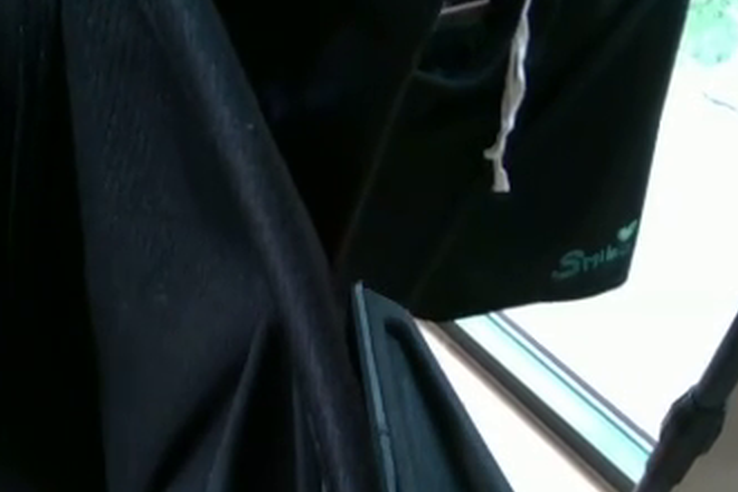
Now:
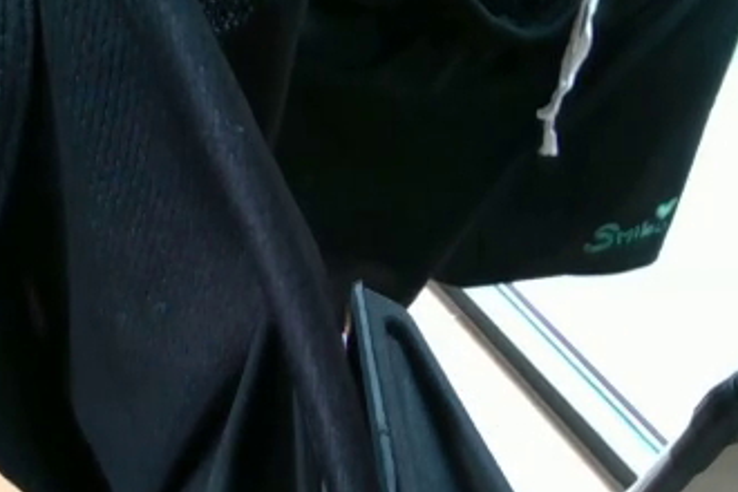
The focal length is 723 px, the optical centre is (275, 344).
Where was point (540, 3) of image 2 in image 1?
[470, 53]
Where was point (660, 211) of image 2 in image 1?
[622, 234]
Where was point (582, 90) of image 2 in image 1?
[524, 130]
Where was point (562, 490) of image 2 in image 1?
out of view
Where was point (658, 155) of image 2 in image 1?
[610, 180]
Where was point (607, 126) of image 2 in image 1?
[556, 158]
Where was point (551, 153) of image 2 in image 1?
[504, 189]
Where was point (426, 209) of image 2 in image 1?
[391, 252]
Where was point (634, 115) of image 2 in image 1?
[580, 145]
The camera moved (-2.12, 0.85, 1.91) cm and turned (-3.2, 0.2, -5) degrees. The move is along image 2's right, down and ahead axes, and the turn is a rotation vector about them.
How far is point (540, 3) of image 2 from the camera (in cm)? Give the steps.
In image 1: (470, 53)
Lens distortion: small
Corrected for the turn = (470, 53) rotated by (3.2, -0.2, 5) degrees = (499, 24)
Parallax in x = 499 - 540 = -41 px
Pixels from centre = 499 - 275 = 224 px
Depth = (focal length * move right - pixels from centre * move ahead) / parallax = (723 * (-2.12) - 224 * 1.91) / (-41) = (-1532.76 - 427.84) / (-41) = -1960.6 / (-41) = 47.8 cm
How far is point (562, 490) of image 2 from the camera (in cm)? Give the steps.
In image 1: out of view, so can't triangulate
Estimated depth ≈ 131.2 cm
